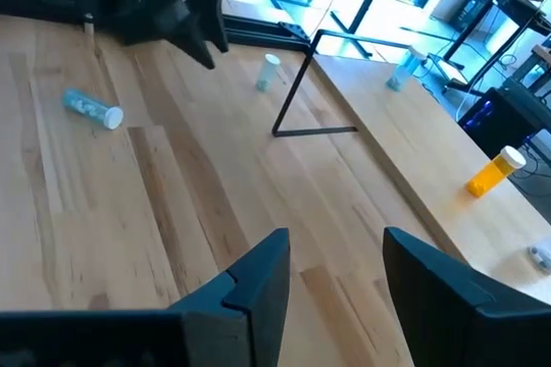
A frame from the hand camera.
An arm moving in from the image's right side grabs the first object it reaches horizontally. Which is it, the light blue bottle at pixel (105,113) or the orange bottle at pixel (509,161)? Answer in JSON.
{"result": "the orange bottle"}

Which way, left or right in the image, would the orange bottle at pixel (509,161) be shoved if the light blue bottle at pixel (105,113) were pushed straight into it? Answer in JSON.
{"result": "right"}

